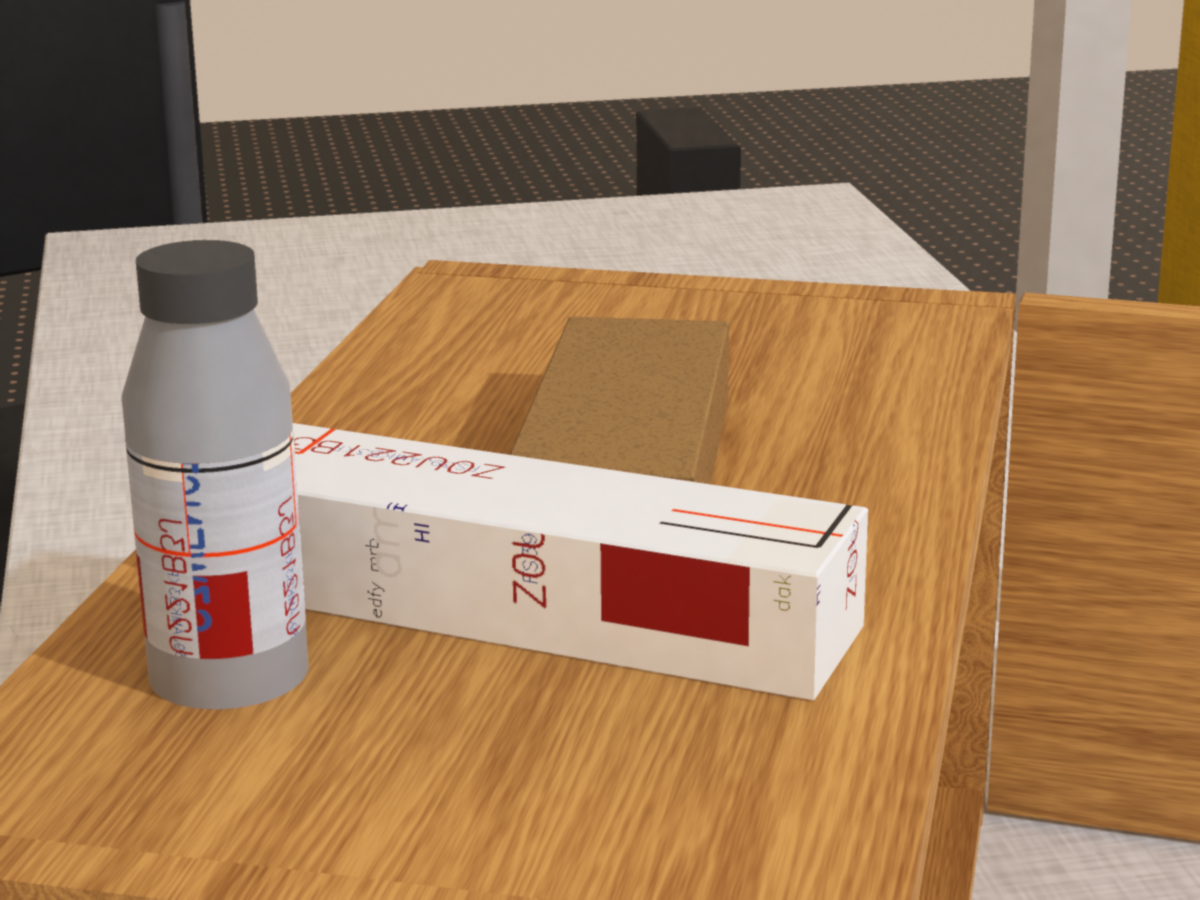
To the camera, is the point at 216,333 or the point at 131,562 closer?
the point at 216,333

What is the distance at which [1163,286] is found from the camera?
11.893 ft

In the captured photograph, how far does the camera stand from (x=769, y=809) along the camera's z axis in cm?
54.9

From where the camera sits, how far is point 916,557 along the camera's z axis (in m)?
0.68

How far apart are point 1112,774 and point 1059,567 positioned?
0.326 ft

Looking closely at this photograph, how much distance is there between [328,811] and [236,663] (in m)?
0.06

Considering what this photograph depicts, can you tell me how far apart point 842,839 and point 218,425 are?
0.611 ft

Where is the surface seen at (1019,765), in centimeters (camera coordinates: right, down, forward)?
(18.3, 13.8, 98.4)

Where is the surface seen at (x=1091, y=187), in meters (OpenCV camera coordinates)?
(0.508, -0.271, 2.326)

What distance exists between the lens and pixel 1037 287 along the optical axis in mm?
2385

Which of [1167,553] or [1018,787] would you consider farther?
[1018,787]

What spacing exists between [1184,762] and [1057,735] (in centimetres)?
5.4

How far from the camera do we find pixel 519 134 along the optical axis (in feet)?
16.14

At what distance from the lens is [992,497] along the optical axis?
0.93 meters

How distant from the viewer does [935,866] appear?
92.9cm

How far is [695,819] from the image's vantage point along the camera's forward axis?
545mm

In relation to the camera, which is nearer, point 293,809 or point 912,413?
point 293,809
